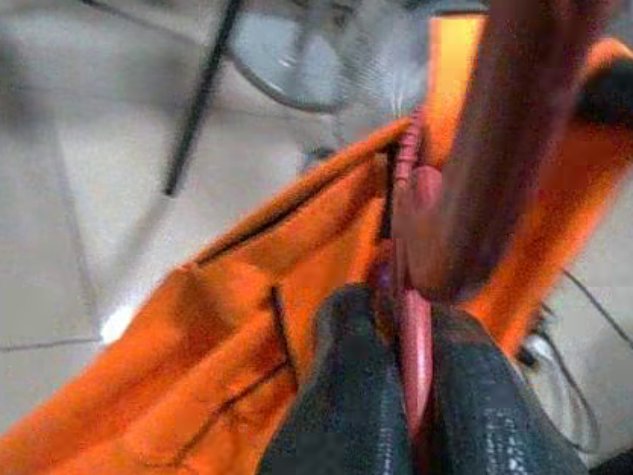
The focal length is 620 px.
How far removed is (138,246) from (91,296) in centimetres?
12.0

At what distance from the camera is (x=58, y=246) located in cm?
95.1

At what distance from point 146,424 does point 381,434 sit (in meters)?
0.325

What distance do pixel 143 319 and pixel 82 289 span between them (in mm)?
618

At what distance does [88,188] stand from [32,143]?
118 mm

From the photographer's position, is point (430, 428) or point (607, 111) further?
point (607, 111)

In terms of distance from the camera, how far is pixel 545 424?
64 millimetres

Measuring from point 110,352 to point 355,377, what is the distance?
34.7 cm

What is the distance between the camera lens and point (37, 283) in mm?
906

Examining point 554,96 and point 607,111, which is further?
point 607,111

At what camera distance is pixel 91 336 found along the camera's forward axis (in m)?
0.898

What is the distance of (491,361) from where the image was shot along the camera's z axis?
0.068m

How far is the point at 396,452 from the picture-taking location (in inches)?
2.36

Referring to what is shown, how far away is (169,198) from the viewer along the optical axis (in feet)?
3.605

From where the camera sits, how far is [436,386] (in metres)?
0.068

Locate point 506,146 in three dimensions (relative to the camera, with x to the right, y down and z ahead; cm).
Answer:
(1.9, -0.9, 5.9)

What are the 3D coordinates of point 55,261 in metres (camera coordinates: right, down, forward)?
(-0.391, 0.037, 0.936)

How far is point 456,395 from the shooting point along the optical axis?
64 millimetres

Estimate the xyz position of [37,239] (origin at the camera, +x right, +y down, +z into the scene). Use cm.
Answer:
(-42.0, 0.3, 94.2)

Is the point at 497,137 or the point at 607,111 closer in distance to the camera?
the point at 497,137

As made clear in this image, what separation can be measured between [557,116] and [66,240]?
39.15 inches
